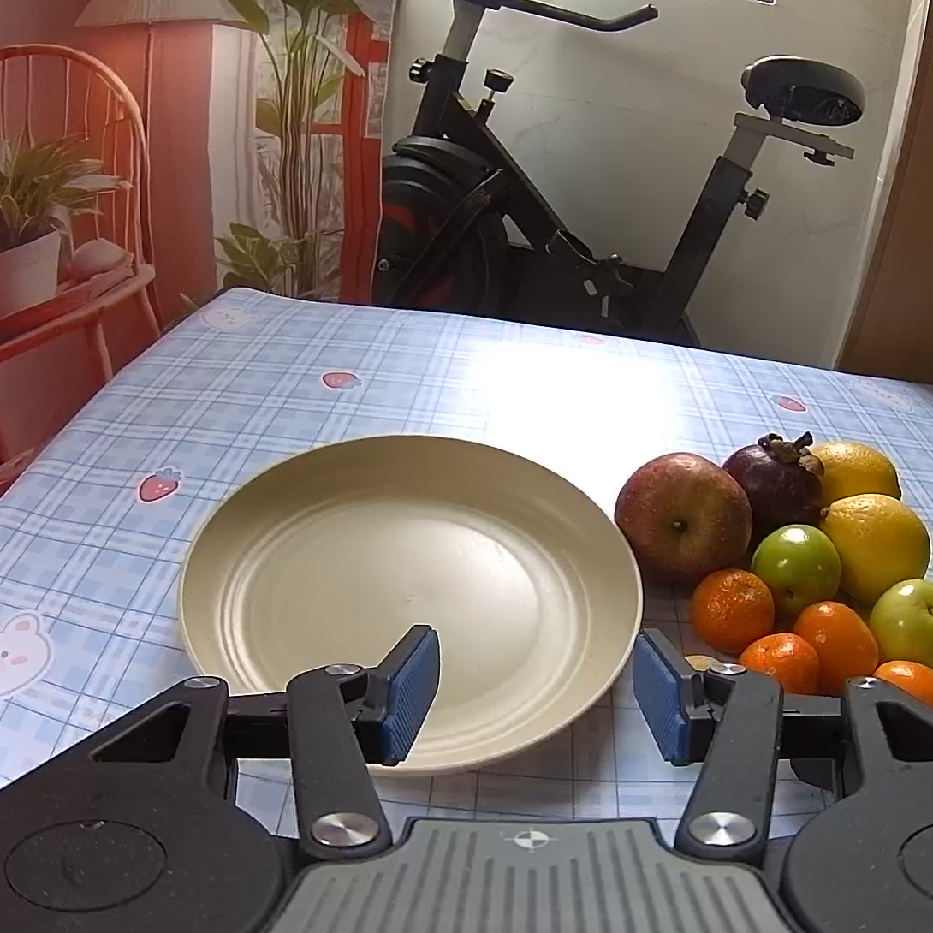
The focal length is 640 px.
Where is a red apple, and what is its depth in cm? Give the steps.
Pixel: (681, 515)
Opposite edges: (653, 460), (716, 570)
Apparent size = √((716 − 653)² + (570 − 460)²) = 127 px
Actual size ≈ 5.8 cm
Depth = focal length × actual size ÷ apparent size = 640 × 5.8 ÷ 127 = 29.2 cm
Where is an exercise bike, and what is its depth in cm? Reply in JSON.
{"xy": [511, 182], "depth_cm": 110.9}
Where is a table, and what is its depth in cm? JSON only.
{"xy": [461, 389], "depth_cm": 44.5}
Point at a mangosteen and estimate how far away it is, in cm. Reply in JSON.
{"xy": [774, 479], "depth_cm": 31.0}
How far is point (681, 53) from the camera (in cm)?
107.5
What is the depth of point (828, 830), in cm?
5.6
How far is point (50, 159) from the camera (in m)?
0.527
